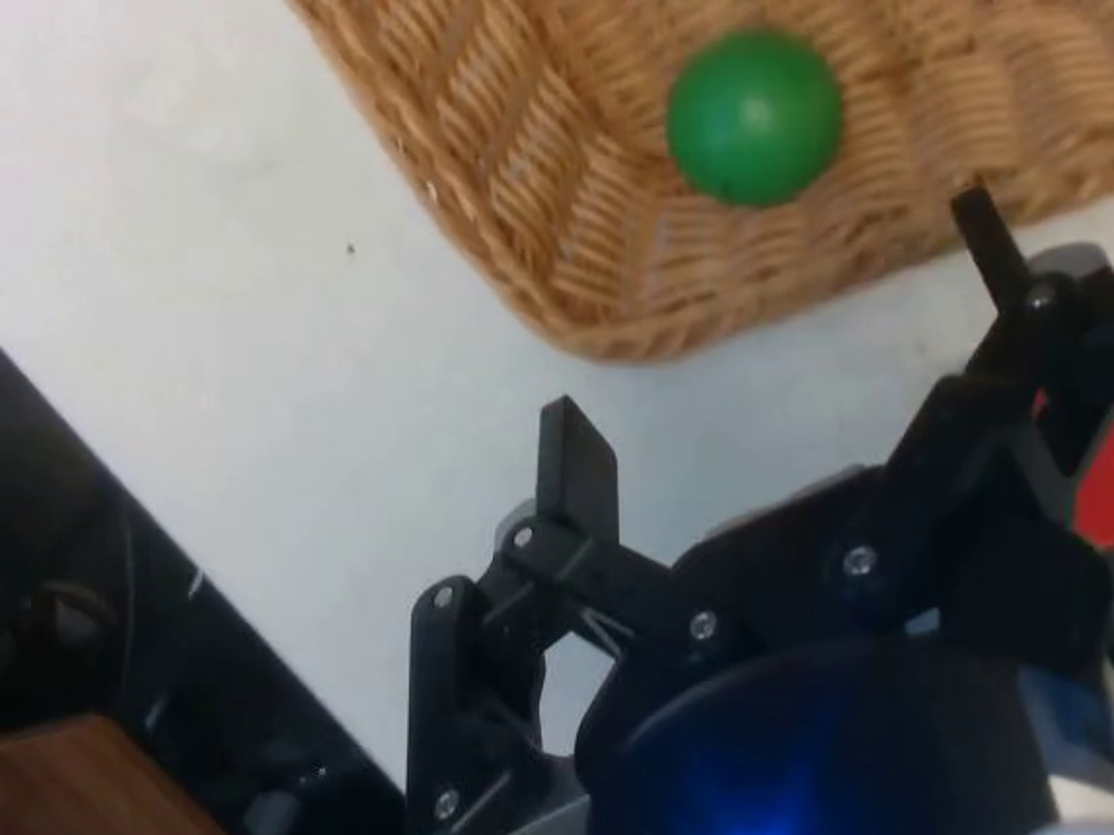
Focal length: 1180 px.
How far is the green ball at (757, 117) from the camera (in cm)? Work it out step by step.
Real size ≈ 4.3 cm
Opposite edges: (668, 117), (842, 117)
Size in pixels = 842 − 668 = 174 px
Distance from the camera = focal length × real size / size in pixels = 1180 × 4.3 / 174 = 29.2 cm
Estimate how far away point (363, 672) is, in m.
0.54
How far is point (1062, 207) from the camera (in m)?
0.27
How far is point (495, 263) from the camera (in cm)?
31.4
